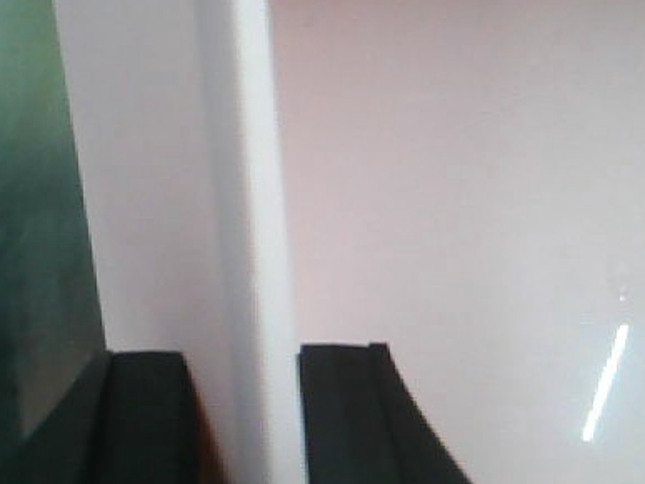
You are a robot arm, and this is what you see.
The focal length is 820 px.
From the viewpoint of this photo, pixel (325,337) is 20.3 centimetres away.
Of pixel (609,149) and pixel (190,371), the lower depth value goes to pixel (190,371).
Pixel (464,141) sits 22.3 centimetres from the camera.
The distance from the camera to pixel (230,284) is 9.4 centimetres.
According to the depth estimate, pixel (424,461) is 8.5 centimetres from the camera.
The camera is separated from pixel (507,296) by 22.9 centimetres.
